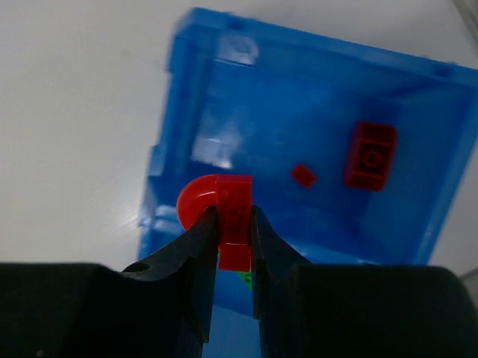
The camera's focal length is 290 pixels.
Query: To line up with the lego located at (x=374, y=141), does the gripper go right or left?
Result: right
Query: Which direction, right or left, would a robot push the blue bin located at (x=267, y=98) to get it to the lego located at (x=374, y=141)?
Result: right
